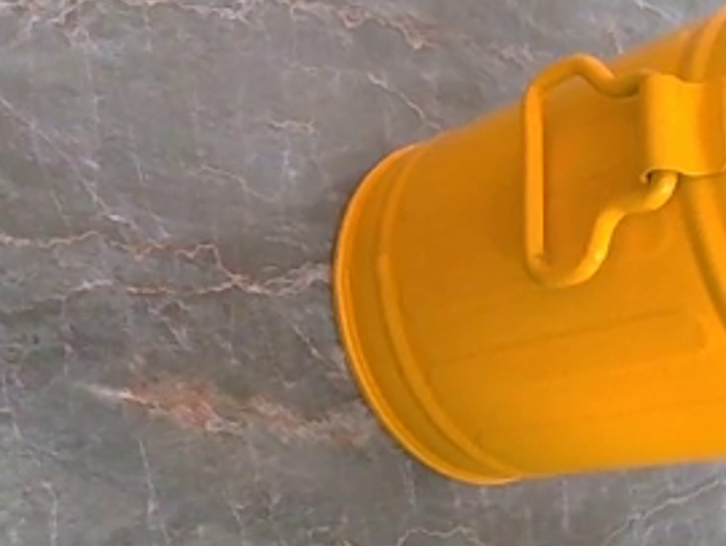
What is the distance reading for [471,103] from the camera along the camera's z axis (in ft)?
1.022

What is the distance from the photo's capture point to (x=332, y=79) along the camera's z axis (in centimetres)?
27.8

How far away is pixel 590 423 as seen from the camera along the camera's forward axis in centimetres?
22.4

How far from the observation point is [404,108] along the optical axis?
293 millimetres

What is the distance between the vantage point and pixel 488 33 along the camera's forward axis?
324 mm

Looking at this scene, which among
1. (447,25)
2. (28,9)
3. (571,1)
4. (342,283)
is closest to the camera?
(28,9)

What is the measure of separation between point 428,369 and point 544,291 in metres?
0.041

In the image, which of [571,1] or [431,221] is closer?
[431,221]

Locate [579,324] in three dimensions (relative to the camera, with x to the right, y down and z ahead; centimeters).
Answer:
(4.0, 1.0, 20.9)

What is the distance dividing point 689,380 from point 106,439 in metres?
0.113

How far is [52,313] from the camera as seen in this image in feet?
0.691

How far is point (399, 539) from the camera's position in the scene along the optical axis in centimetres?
25.7

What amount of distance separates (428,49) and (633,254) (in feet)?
0.420

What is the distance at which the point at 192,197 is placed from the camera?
0.786 ft

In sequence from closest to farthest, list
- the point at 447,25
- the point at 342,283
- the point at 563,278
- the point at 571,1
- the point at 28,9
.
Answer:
the point at 563,278 < the point at 28,9 < the point at 342,283 < the point at 447,25 < the point at 571,1

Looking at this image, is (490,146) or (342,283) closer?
(490,146)

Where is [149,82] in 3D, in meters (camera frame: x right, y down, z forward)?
(-0.049, -0.044, 0.239)

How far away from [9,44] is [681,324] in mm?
144

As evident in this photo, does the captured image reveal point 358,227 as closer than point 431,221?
No

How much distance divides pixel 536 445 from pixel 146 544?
88 mm

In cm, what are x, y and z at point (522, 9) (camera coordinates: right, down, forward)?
(4.9, -8.3, 33.9)

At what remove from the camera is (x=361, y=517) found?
251 millimetres

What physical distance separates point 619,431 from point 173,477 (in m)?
0.092
